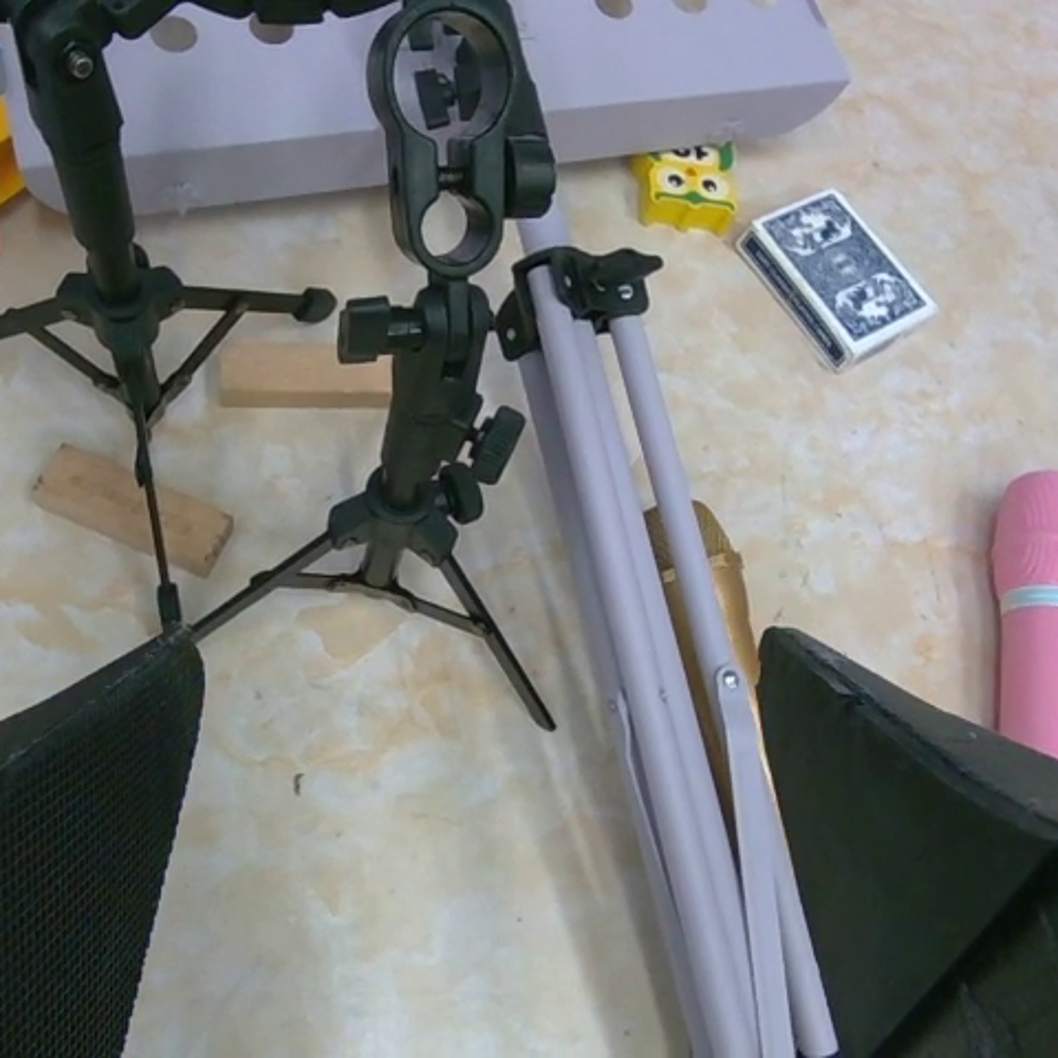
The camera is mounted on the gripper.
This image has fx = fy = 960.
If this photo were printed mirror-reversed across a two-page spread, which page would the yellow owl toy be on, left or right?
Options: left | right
left
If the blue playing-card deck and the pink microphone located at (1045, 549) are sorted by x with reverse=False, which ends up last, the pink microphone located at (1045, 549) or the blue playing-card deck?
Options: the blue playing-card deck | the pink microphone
the pink microphone
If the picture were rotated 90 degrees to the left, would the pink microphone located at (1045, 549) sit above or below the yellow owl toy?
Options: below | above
above
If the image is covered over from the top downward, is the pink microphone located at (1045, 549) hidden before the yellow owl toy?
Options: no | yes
no
